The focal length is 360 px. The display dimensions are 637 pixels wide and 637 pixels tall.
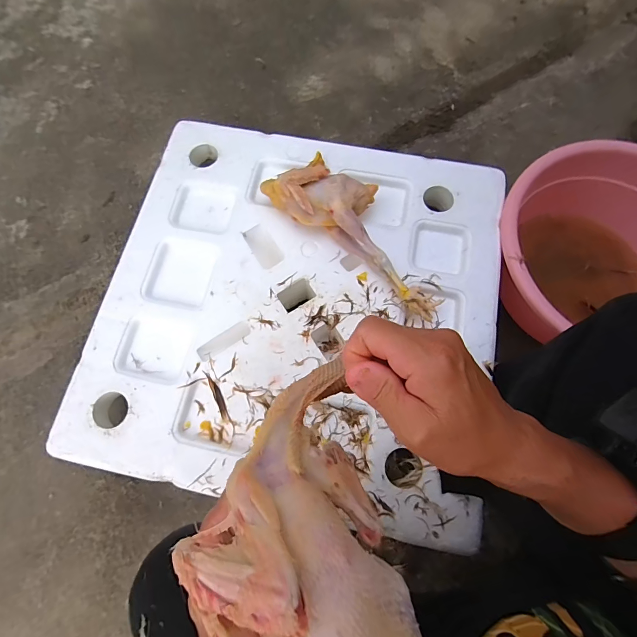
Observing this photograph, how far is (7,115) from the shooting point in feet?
2.875

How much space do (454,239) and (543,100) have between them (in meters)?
0.605

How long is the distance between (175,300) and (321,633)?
50.7cm

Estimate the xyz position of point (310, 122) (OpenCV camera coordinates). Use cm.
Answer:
(-1.9, -48.4, 87.9)

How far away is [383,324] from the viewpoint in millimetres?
206

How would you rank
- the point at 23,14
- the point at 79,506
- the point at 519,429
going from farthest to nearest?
the point at 23,14 → the point at 79,506 → the point at 519,429

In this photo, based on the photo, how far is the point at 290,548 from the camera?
178mm

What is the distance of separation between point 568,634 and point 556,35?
1.282 metres

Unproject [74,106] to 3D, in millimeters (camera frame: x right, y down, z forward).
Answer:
(-603, -524, 880)

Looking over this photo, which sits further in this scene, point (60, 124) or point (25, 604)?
point (60, 124)

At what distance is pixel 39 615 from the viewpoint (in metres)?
0.578

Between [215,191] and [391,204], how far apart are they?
12.50 inches

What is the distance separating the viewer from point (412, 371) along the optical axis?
190mm

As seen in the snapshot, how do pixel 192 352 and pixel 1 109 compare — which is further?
pixel 1 109

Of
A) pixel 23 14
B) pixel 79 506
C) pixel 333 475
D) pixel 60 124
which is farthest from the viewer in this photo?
pixel 23 14

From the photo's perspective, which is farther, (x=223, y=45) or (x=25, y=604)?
(x=223, y=45)

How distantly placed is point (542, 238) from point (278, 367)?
628 millimetres

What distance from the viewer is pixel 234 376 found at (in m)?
0.539

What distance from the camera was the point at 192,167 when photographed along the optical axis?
2.141 ft

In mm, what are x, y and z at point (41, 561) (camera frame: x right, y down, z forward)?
(-465, 407, 596)

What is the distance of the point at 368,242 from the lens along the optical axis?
0.548 m

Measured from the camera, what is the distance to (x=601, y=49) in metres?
0.965

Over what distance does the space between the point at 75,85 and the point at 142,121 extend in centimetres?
21.7
